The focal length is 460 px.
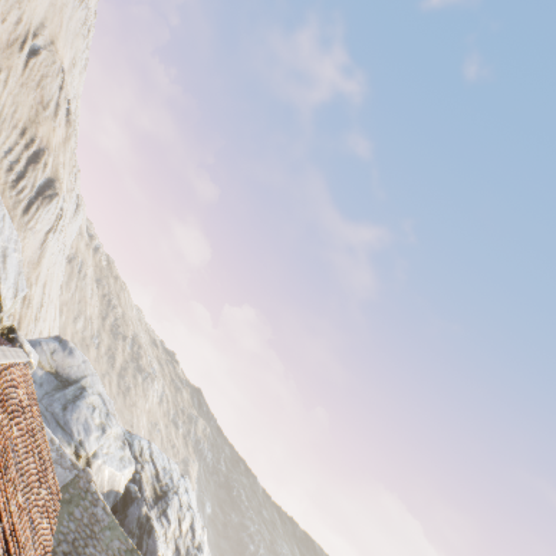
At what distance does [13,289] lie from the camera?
1968 cm

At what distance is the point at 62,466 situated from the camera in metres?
19.7

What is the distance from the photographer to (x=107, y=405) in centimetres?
2710

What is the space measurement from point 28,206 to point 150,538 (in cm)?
3224

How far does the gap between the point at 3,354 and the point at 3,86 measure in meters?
40.3

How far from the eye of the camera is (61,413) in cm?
2177

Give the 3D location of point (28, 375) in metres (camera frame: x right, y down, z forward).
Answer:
(-7.42, 2.86, 12.78)

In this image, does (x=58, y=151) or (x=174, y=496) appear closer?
(x=174, y=496)

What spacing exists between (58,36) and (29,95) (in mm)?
14742

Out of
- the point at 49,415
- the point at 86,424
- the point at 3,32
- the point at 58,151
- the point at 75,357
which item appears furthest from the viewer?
the point at 58,151

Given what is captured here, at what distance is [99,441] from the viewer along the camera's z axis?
2319cm

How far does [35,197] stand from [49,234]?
409 centimetres

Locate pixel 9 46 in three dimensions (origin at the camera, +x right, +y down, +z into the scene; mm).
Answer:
(-26122, -22360, 40696)

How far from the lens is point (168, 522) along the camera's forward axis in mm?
28271

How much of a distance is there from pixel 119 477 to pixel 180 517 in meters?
8.79

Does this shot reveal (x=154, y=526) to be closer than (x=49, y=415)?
No

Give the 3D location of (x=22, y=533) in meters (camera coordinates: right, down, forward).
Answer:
(-4.36, 4.31, 7.42)

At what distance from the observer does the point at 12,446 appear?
836 cm

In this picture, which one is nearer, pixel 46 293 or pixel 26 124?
pixel 26 124

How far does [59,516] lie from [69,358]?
9.00m

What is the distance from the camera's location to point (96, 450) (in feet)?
73.9

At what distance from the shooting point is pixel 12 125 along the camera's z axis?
4033cm

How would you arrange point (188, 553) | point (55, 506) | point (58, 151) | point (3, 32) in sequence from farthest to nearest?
1. point (58, 151)
2. point (3, 32)
3. point (188, 553)
4. point (55, 506)
